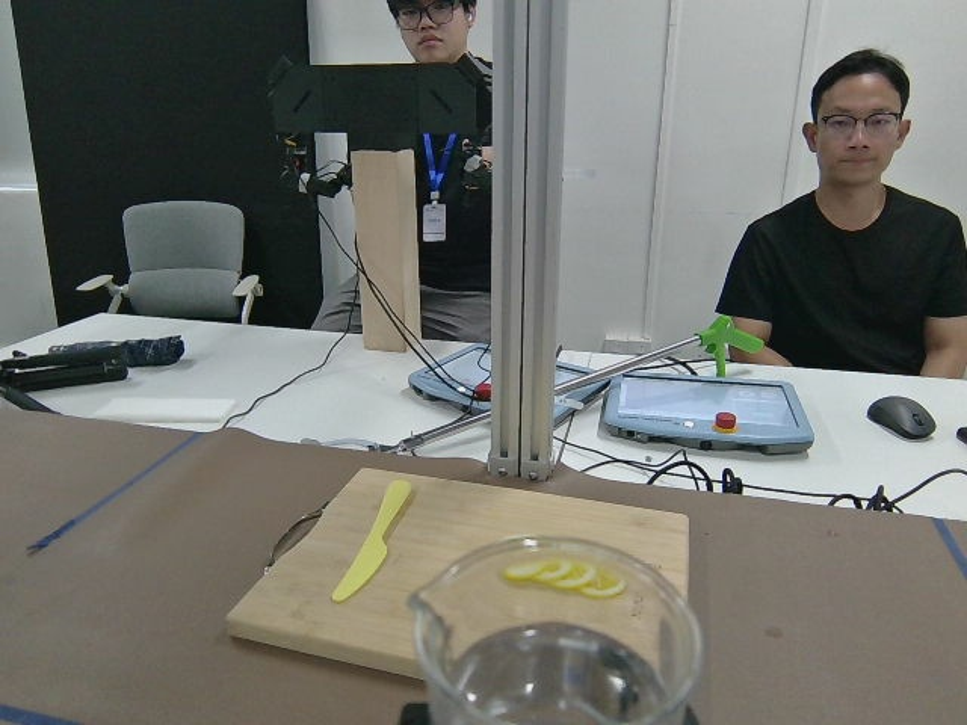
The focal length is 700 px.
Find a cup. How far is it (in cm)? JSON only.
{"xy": [541, 630], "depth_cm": 14.0}
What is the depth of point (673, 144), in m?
2.394
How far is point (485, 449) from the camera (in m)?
1.015
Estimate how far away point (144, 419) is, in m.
1.118
